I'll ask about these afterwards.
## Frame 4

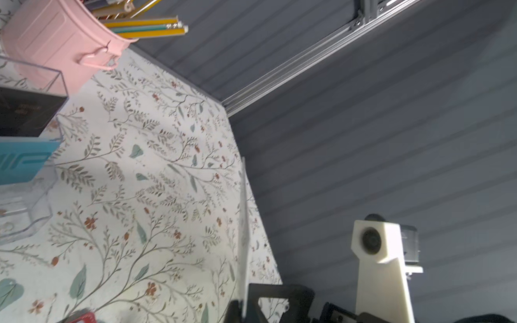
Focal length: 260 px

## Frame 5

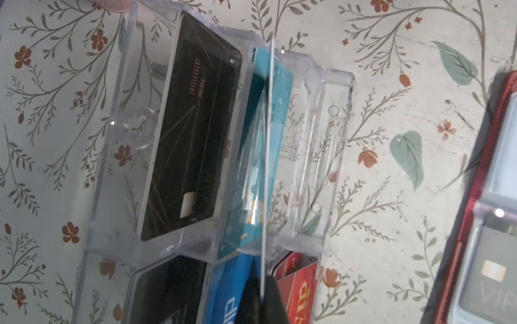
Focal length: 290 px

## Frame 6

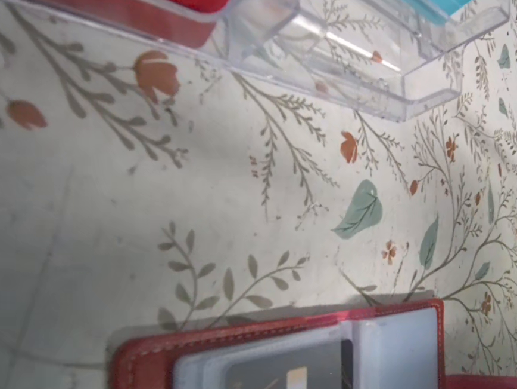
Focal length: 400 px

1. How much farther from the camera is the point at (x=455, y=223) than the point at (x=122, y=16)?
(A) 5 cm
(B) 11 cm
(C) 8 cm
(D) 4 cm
B
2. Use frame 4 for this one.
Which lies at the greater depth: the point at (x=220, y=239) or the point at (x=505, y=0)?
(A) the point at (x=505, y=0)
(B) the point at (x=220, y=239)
A
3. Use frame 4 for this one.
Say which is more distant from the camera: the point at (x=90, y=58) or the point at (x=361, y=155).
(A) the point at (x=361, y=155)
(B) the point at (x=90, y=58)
A
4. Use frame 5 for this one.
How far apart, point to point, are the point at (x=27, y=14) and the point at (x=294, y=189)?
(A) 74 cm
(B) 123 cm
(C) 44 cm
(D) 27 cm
D
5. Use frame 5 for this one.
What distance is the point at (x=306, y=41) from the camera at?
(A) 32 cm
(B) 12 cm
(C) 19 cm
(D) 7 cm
C
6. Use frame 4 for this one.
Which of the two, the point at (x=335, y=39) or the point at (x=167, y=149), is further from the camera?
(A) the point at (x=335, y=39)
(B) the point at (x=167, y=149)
A
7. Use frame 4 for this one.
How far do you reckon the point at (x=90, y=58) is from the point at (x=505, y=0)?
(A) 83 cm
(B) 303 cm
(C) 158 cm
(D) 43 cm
A
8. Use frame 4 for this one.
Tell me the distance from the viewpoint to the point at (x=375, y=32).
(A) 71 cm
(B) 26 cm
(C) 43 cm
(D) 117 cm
A
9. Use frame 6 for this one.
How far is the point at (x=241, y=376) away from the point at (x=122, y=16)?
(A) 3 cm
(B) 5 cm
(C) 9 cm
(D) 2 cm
C
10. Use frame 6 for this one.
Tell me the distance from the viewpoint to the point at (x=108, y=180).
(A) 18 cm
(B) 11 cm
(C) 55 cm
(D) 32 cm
B
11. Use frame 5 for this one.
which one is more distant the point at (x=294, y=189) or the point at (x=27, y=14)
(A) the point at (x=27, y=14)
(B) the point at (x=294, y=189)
A
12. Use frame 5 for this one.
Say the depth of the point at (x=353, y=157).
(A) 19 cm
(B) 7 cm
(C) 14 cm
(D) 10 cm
A
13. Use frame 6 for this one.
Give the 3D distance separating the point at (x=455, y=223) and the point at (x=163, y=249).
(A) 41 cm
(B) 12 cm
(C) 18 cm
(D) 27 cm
C
